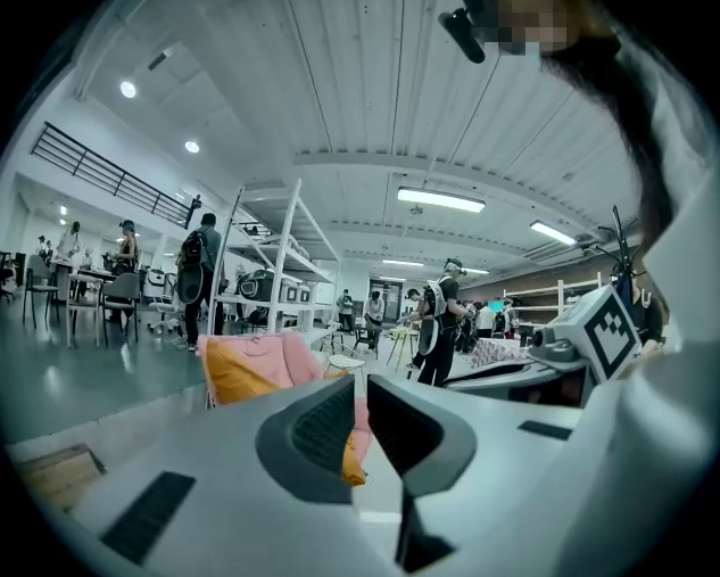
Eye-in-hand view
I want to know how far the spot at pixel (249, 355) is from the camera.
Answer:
0.75 meters
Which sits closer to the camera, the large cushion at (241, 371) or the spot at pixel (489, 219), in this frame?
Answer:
the large cushion at (241, 371)
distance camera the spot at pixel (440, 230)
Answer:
3.54 meters
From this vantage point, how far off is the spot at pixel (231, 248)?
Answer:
1.23 meters
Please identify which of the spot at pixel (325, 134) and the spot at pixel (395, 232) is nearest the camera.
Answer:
the spot at pixel (325, 134)
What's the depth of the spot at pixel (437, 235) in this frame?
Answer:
3.64 meters
